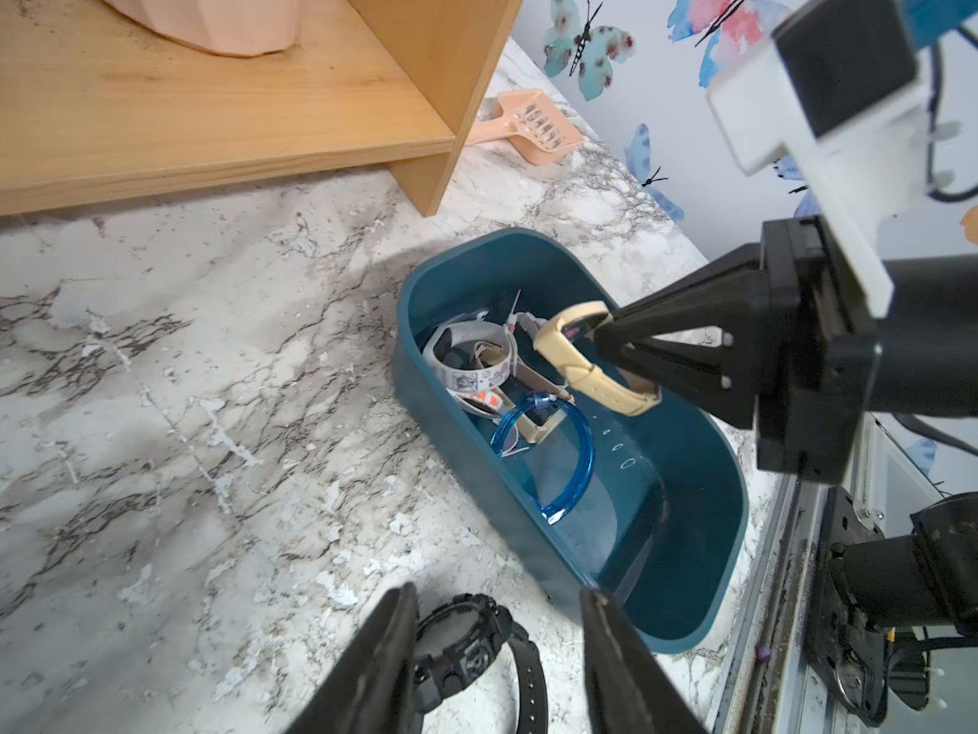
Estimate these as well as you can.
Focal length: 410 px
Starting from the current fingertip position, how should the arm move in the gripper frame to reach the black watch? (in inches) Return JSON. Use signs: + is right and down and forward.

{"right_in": -0.5, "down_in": 3.5, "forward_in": 2.1}

